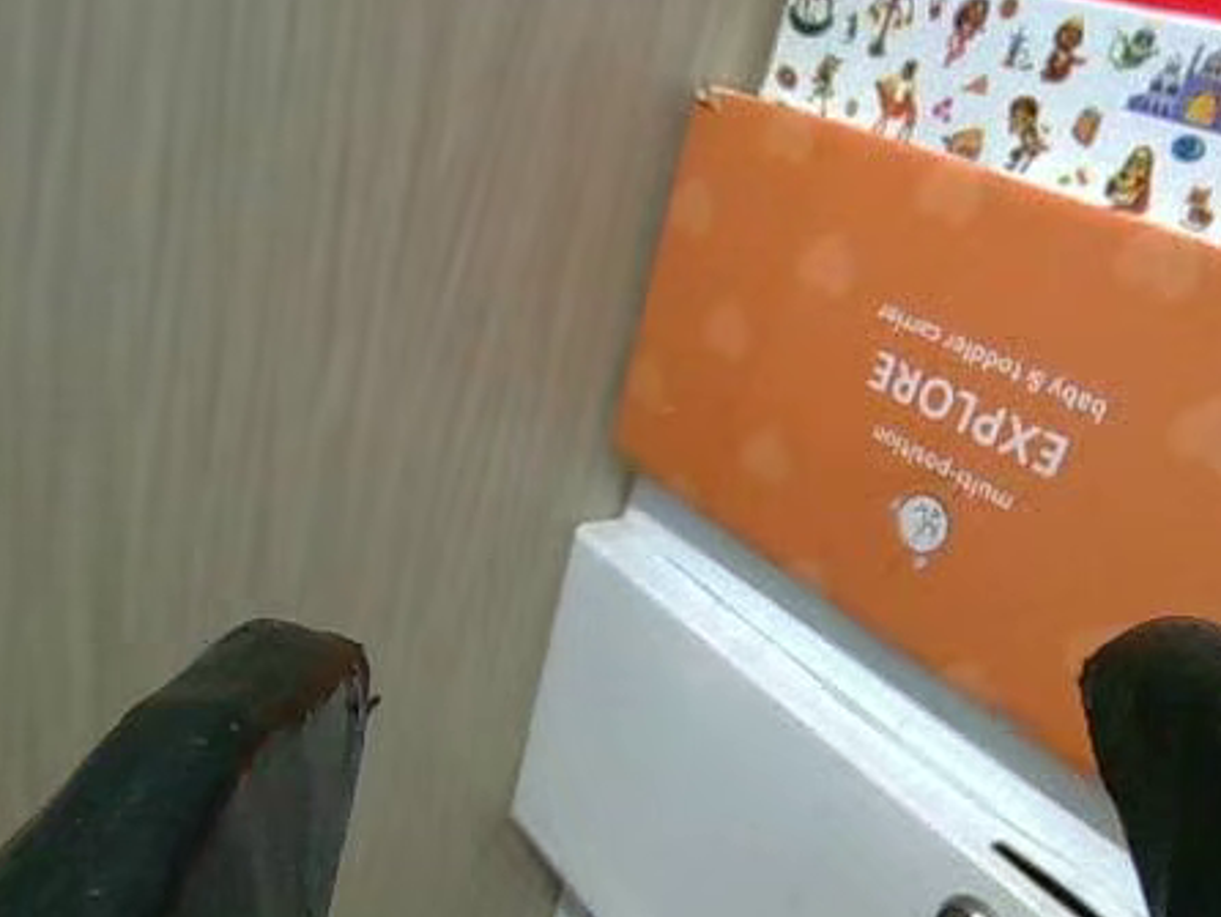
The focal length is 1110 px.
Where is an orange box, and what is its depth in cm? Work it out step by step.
Location: (1019, 420)
Opposite edges: (1001, 708), (1159, 227)
Size in the image = sqrt((1159 - 1001)^2 + (708 - 227)^2) = 506 px
Actual size: about 12.2 cm
Depth = focal length * actual size / size in the image = 1110 * 12.2 / 506 = 26.8 cm
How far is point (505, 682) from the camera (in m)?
0.421
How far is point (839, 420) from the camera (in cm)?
31.7
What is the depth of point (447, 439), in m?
0.352
